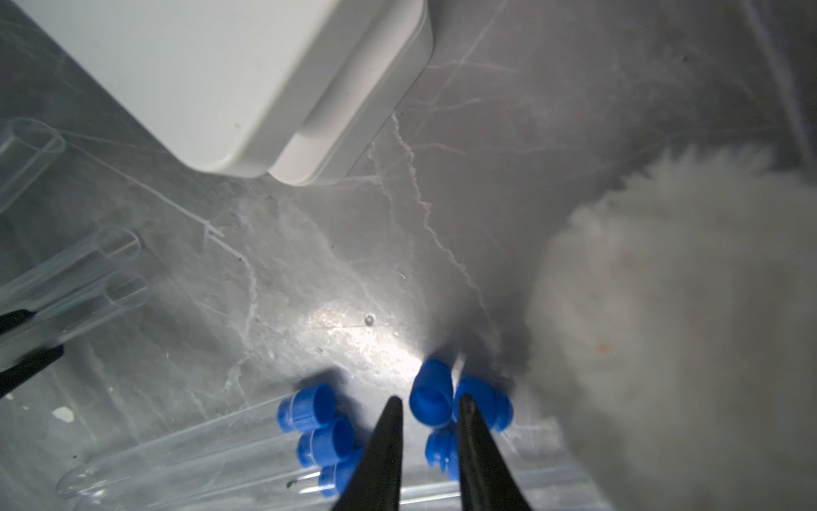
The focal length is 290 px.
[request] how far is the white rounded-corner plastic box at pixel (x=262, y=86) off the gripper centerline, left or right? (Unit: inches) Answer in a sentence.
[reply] The lateral shift required before the jaws line up with the white rounded-corner plastic box at pixel (x=262, y=86) is 1.2 in left.
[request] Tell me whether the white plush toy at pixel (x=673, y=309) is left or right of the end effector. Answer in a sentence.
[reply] To grasp the white plush toy at pixel (x=673, y=309), the jaws have to slide right.
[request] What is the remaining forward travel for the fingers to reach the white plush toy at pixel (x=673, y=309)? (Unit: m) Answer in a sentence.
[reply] The axial distance from the jaws to the white plush toy at pixel (x=673, y=309) is 0.018 m.
